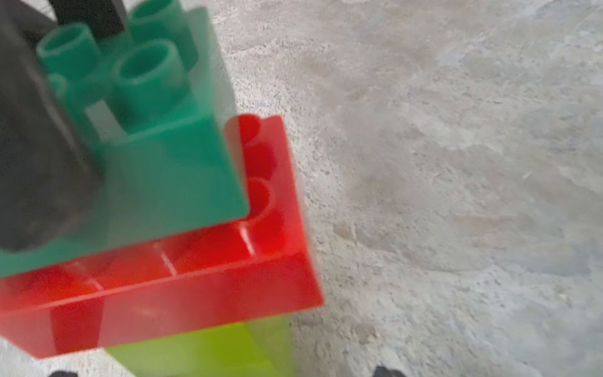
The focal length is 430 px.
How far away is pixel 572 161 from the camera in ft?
0.544

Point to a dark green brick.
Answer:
(159, 163)

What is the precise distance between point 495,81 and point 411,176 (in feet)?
0.192

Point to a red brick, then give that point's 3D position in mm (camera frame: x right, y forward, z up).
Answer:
(192,294), at (-19, 74, -17)

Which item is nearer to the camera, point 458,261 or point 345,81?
point 458,261

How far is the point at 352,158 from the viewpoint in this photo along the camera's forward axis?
18.6 centimetres

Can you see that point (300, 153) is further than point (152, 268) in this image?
Yes

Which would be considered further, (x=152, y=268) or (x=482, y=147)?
(x=482, y=147)

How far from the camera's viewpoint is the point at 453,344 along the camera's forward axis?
0.137 metres

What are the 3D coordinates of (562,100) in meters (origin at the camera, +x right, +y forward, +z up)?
(0.097, 0.182, 0.032)

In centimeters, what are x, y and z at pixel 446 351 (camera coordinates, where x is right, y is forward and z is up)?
(3.9, 13.6, -4.2)

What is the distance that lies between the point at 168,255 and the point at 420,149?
132 mm

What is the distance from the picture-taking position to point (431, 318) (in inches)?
5.61

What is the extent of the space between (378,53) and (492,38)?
5.0cm

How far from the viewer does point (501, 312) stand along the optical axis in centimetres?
14.1

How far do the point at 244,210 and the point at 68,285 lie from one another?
0.036 m

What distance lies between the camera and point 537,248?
15.0 cm

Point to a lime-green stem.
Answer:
[225,374]

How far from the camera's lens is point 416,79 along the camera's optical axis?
0.676 ft

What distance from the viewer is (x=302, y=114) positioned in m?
0.208
